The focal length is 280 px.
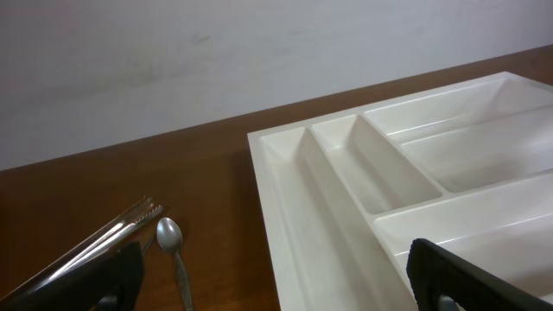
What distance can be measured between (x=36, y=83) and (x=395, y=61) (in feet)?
2.400

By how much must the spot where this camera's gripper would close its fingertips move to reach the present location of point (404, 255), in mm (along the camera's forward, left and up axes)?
(173, -124, -62)

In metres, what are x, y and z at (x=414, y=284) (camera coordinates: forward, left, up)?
(0.092, -0.046, -0.043)

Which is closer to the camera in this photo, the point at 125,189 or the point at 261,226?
the point at 261,226

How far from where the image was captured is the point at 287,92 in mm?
616

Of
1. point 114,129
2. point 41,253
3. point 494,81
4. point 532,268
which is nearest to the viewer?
point 532,268

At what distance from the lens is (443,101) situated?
441 mm

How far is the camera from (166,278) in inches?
11.65

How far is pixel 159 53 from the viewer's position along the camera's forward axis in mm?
539

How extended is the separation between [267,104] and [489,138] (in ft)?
1.333

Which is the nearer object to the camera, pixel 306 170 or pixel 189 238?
pixel 189 238

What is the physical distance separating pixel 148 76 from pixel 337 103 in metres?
0.387

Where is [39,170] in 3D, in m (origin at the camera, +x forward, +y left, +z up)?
(0.570, 0.489, -0.030)

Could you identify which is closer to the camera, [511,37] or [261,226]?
[261,226]

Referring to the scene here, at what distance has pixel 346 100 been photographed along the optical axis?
0.589 meters

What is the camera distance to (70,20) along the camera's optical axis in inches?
19.36

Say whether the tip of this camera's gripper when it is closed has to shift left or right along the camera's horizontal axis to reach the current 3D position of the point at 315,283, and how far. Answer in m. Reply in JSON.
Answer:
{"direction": "right", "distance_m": 0.037}

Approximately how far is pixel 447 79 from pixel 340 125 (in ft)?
1.076

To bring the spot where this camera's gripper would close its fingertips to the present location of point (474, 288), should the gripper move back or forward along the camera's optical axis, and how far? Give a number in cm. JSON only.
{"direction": "back", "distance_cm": 3.0}

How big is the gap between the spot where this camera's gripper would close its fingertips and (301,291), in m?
0.134

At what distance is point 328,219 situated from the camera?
32.6 centimetres

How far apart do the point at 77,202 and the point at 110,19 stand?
32.6cm

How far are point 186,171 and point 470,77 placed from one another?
59.9cm

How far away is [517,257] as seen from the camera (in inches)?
9.84

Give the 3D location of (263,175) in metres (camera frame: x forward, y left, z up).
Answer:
(0.334, 0.016, -0.023)

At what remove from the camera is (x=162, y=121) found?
1.986 feet

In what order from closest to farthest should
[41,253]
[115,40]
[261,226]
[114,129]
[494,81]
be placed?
1. [261,226]
2. [41,253]
3. [494,81]
4. [115,40]
5. [114,129]
